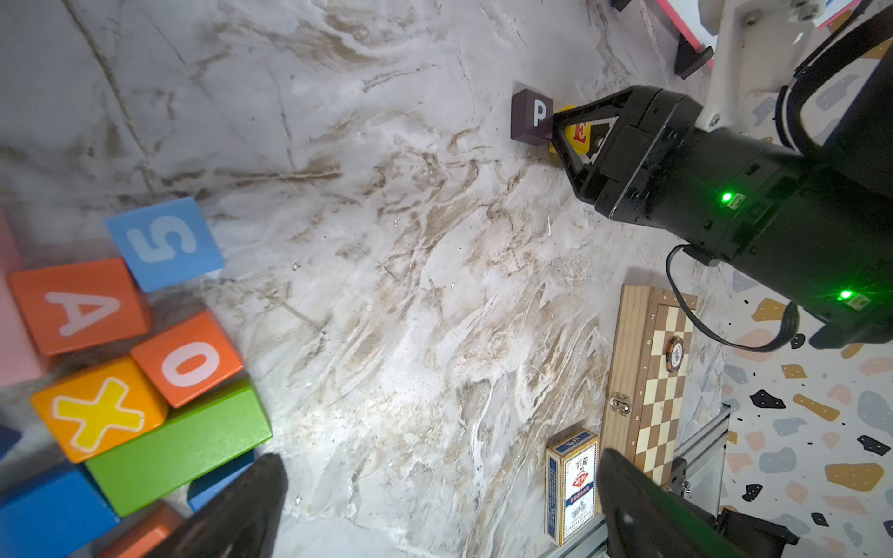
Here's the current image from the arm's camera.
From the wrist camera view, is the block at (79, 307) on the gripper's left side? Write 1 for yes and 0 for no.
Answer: 1
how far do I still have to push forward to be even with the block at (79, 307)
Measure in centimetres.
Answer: 4.0 cm
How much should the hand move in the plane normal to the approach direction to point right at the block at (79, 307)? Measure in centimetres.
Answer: 13.5 cm to the left / 3.0 cm up
